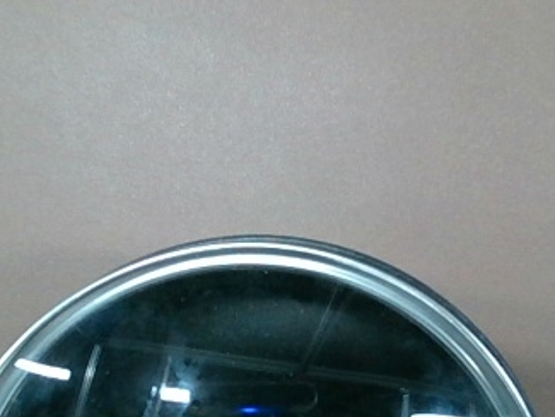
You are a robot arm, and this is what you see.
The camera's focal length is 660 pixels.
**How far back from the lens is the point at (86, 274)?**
Looks like 26.5 centimetres.

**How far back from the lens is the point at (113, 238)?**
Looks like 26.5 centimetres.

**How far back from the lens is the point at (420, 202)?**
Looks like 26.4 centimetres.

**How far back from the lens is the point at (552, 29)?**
Looks like 26.5 centimetres.

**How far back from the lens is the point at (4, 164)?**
Looks like 26.7 centimetres.

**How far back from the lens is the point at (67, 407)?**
Looks like 19.6 centimetres.

